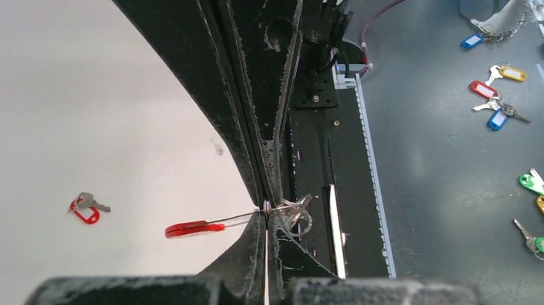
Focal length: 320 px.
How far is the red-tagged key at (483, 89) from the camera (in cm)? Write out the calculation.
Actual size ~ 4.9 cm
Edge pixels: (470, 83), (497, 96)
Size in the image = sqrt((497 - 470)**2 + (96 - 83)**2) = 30 px
Depth = focal length * actual size / size in the image = 320 * 4.9 / 30 = 52.3 cm
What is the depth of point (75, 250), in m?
0.438
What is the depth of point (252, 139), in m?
0.112
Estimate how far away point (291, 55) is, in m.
0.089
